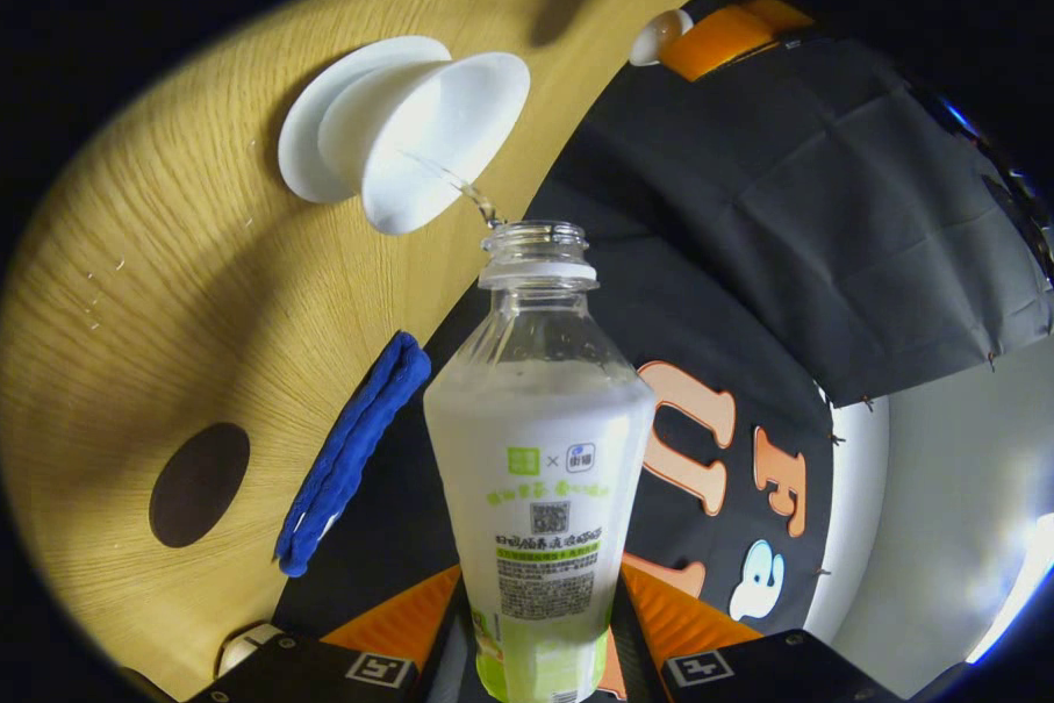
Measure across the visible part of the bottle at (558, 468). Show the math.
True size ≈ 5.1 cm
Endpoints: (432, 443), (637, 484)
Apparent size = √((637 - 432)² + (484 - 443)²) = 209 px
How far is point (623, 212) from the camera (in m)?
0.77
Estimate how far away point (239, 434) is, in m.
0.17
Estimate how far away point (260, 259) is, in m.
0.11
